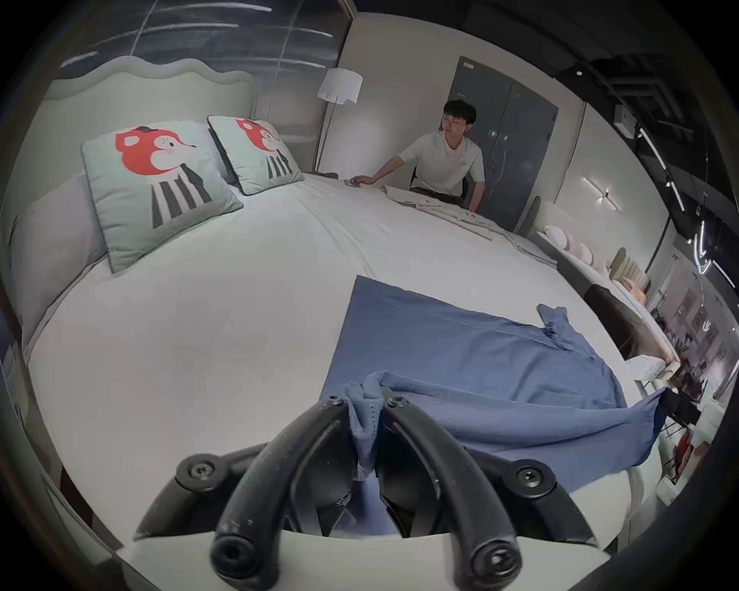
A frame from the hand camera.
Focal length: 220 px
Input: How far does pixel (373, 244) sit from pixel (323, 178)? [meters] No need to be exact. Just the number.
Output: 0.82
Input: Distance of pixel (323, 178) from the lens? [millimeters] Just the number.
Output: 1090
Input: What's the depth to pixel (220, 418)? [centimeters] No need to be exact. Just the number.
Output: 16
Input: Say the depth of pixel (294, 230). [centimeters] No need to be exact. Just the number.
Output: 49
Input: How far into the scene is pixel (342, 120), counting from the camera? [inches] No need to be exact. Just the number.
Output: 80
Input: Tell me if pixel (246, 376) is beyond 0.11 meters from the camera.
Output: Yes.
